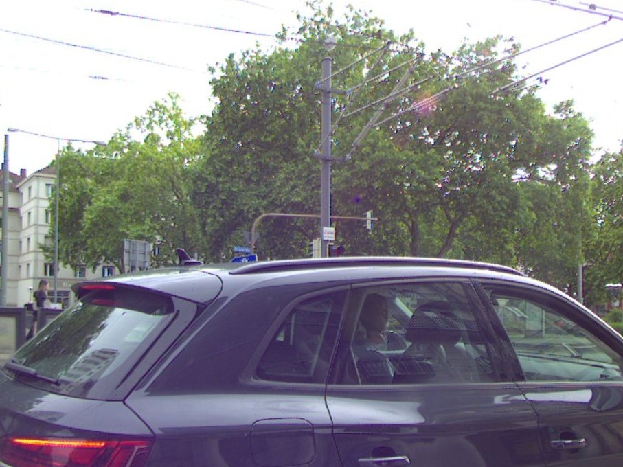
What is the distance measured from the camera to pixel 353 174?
3771cm

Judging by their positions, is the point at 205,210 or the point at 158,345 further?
the point at 205,210

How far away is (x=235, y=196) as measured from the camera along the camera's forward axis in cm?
4482

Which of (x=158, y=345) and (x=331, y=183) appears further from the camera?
(x=331, y=183)

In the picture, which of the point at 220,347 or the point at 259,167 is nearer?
the point at 220,347

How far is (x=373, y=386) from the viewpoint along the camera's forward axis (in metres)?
3.63

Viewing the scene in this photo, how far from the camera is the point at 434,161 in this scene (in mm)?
38777

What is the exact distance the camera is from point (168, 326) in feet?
7.12

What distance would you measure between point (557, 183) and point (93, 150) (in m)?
45.0

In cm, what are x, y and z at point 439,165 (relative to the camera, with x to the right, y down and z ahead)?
(704, -358, 3881)

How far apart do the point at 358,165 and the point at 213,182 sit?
11657mm

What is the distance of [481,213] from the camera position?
144ft

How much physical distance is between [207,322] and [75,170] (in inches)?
2602

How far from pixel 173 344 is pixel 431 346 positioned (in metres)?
1.31

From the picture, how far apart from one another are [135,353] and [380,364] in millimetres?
1825

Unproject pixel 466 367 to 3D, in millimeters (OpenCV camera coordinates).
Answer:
(640, 539, 2824)

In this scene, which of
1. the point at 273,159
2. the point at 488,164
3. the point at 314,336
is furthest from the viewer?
the point at 273,159

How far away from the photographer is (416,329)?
297 centimetres

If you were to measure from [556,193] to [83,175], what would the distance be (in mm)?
46748

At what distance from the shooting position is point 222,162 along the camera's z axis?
47289 millimetres

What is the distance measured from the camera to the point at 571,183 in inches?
1787

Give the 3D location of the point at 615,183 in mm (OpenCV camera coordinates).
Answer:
(32943, -5075, 77119)

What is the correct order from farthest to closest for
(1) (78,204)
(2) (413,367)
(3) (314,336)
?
(1) (78,204) > (2) (413,367) > (3) (314,336)
